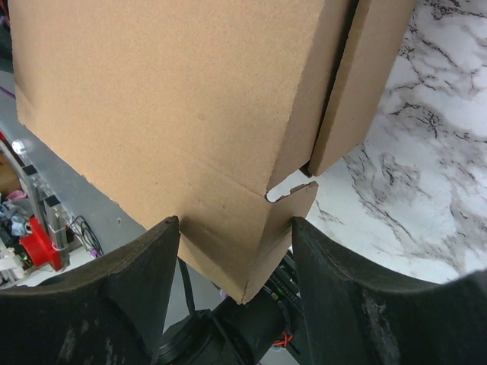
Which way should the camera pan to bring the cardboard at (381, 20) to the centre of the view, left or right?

Right

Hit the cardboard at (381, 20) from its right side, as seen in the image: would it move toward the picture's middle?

Yes

